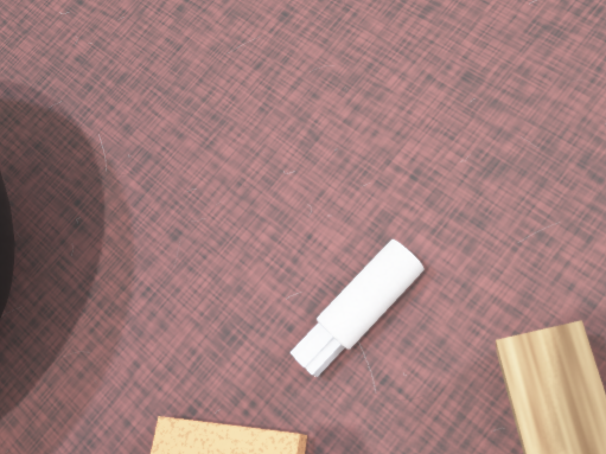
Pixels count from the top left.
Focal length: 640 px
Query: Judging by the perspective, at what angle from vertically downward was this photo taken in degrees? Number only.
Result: 28
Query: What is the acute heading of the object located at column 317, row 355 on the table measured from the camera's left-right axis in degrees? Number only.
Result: 44
